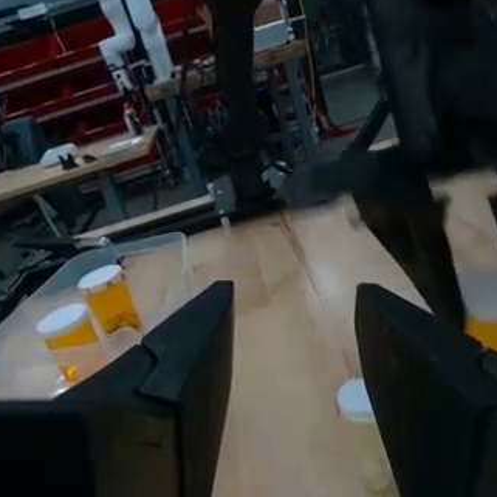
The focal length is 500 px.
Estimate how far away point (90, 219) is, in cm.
306.0
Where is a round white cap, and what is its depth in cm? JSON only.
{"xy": [64, 319], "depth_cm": 43.7}
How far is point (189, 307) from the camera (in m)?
0.090
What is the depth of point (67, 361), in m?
0.438
